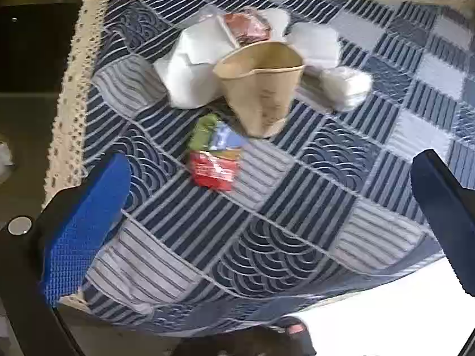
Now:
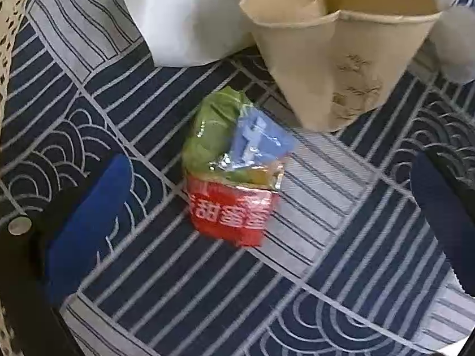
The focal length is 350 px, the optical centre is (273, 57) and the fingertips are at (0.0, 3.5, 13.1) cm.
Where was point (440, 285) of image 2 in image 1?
[344, 221]
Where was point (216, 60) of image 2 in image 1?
[204, 105]
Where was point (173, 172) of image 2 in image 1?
[183, 159]
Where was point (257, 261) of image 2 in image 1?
[229, 201]
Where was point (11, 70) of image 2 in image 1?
[86, 111]
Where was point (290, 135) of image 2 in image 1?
[242, 138]
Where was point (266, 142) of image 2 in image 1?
[229, 140]
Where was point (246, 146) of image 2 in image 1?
[219, 141]
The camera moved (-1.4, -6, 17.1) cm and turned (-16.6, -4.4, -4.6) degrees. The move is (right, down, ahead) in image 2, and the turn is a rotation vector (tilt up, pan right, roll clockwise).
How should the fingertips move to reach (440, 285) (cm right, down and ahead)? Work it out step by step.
Match in image 1: (344, 221)
Lens distortion: too large to triangulate
Depth ≈ 14.9 cm
Right of the camera ≈ 9.4 cm
Down from the camera ≈ 12.9 cm
Offset = (right, down, depth) - fingertips = (9.4, 12.9, 14.9) - (0.0, 3.5, 13.1) = (9.4, 9.4, 1.8) cm
Between the fingers? no
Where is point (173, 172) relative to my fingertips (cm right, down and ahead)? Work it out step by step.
Match in image 1: (183, 159)
Lens distortion: large, but it mostly cancels out here
Corrected for the turn = (183, 159) rotated by (16.6, 4.4, 4.6) degrees = (211, 48)
Parallax in y = 48 - 172 = -124 px
Pixels from centre = 48 - 57 = -9 px
Depth = (focal length · move down - pixels from centre · move ahead) / parallax = (350 · (-6) - (-9) · 17.1) / (-124) = (-2100 - (-153.9)) / (-124) = -1946.1 / (-124) = 15.7 cm
Right of the camera ≈ -4.8 cm
Down from the camera ≈ 5.5 cm
Offset = (right, down, depth) - fingertips = (-4.8, 5.5, 15.7) - (0.0, 3.5, 13.1) = (-4.8, 2.0, 2.6) cm
Between the fingers? no
